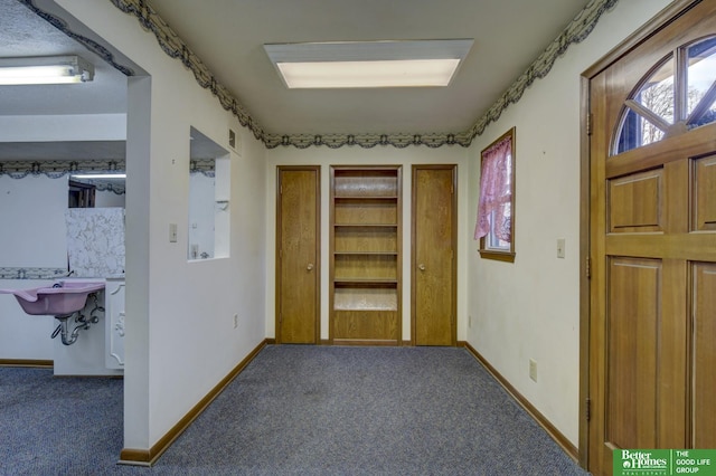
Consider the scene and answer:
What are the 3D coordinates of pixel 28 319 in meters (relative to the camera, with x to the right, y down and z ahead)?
(-3.26, 0.80, 2.97)

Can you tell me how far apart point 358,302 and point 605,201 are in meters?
2.74

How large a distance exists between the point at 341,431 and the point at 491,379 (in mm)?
1523

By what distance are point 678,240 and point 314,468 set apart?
6.54 ft

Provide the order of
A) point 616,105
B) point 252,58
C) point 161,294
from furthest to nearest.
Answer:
point 252,58, point 161,294, point 616,105

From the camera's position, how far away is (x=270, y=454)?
68.6 inches

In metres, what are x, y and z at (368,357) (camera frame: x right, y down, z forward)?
(0.11, 1.28, 3.24)

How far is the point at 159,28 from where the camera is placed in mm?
1700

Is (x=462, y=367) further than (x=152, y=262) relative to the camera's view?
Yes

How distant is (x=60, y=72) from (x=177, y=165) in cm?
89

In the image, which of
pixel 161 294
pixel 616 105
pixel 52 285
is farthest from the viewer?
pixel 52 285

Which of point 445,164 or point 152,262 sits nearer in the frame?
point 152,262

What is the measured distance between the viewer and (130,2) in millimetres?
1484

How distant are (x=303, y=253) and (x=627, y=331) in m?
2.96

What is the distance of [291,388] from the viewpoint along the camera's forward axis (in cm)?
253

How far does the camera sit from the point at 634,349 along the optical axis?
4.49ft

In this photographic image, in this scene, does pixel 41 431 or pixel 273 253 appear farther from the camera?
pixel 273 253

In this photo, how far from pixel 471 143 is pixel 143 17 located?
3.06 metres

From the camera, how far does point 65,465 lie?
1.63 metres

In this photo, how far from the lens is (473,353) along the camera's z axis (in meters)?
3.28

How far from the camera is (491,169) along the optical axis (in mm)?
2854

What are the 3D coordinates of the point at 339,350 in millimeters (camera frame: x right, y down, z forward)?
(-211, 1284, 3428)

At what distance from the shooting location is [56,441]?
182 cm
